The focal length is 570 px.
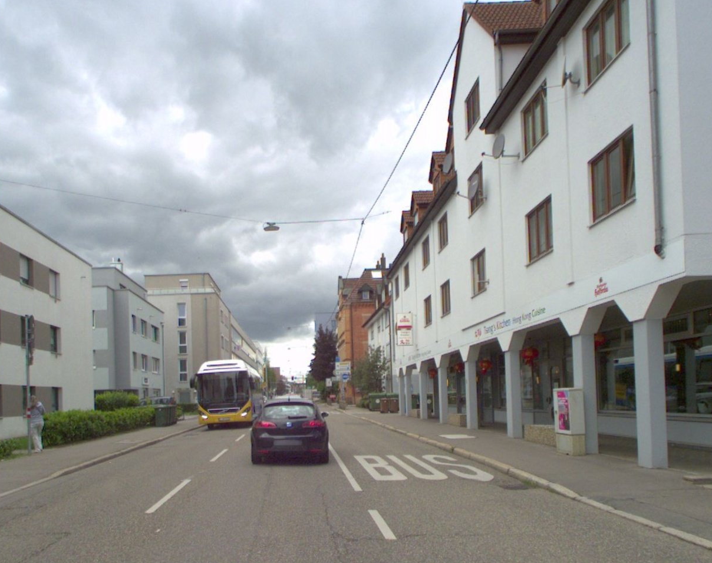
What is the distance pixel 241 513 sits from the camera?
22.3ft

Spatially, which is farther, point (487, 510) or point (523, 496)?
point (523, 496)

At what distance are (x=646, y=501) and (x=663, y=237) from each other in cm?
441

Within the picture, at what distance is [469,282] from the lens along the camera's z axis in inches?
824

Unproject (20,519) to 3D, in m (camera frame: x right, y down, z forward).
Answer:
(-4.60, 3.15, 6.89)

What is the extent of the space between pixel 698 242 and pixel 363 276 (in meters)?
60.2

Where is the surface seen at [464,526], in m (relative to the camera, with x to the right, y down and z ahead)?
(1.24, 2.77, 6.37)

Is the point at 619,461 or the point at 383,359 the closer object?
the point at 619,461

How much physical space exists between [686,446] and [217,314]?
49094 millimetres

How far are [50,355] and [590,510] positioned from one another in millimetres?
26039

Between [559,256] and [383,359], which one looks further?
[383,359]

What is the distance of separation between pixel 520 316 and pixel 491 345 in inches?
236

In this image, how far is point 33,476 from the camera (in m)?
10.7

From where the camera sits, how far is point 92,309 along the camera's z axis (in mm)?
32635

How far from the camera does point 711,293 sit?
12.1m

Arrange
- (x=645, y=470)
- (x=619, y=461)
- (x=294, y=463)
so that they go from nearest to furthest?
(x=645, y=470) → (x=619, y=461) → (x=294, y=463)

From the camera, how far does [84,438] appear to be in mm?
19089

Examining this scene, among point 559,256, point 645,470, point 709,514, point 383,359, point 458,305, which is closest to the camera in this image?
point 709,514

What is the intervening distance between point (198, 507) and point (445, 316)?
18335mm

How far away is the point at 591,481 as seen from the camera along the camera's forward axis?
914cm

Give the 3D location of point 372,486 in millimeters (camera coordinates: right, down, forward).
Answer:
(250, 3298, 9017)

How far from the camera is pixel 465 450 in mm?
13588

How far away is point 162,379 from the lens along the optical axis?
49.4 meters
